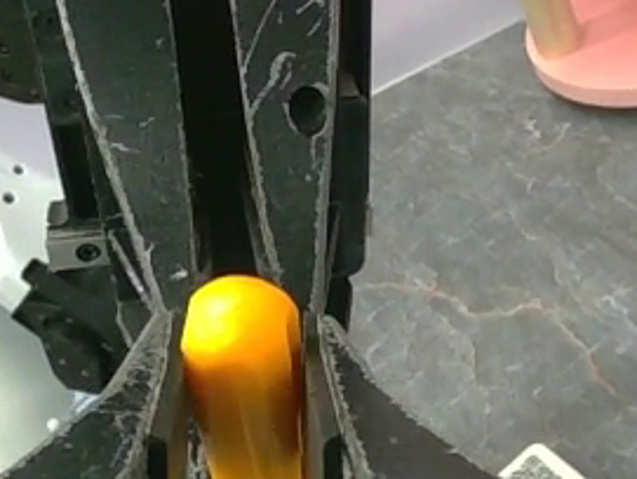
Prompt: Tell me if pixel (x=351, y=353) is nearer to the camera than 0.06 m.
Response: no

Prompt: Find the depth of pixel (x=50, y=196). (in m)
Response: Estimated at 0.472 m.

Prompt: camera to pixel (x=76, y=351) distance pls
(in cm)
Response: 46.4 cm or so.

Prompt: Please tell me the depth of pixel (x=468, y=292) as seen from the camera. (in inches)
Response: Pixel (x=468, y=292) sits about 21.4 in away.

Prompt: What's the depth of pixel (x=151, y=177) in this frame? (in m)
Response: Close to 0.165 m.

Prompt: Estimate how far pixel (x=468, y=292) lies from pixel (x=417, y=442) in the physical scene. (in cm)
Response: Estimated: 44.9 cm.

